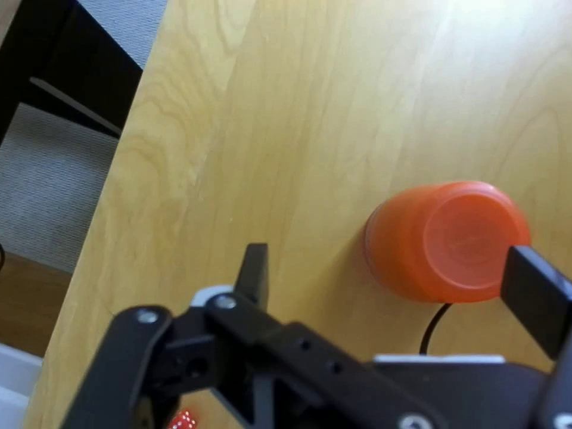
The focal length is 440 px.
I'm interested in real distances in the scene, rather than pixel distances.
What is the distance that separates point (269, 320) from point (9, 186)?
1.265 metres

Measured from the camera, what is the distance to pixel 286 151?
0.322 m

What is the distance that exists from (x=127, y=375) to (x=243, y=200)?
0.776ft

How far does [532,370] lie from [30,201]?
49.96 inches

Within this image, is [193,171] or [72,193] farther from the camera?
[72,193]

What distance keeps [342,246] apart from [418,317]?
0.240ft

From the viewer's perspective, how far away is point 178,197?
1.067ft

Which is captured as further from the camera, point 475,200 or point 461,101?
point 461,101

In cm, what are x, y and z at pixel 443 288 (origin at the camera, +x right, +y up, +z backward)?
(7.0, -3.3, -19.1)

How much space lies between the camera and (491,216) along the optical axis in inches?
7.45

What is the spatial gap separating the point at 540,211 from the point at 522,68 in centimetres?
10.6

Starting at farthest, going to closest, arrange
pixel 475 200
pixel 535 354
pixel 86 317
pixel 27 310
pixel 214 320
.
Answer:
1. pixel 27 310
2. pixel 86 317
3. pixel 535 354
4. pixel 475 200
5. pixel 214 320

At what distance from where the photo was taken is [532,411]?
72 millimetres

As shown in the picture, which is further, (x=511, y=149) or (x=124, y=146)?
(x=124, y=146)

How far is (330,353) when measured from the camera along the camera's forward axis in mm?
88

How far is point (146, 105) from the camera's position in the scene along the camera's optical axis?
33.3 cm

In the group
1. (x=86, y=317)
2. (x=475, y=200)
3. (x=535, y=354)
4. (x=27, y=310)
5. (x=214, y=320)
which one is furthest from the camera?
(x=27, y=310)

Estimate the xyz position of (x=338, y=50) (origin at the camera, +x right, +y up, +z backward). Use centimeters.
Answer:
(3.9, 12.2, -32.5)

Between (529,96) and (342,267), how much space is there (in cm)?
18.4

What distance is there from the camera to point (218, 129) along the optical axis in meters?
0.327

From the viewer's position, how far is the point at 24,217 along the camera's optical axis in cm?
114.4

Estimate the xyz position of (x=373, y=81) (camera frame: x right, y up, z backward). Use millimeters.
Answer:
(65, 98, -321)

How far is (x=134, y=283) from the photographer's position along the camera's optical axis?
323mm
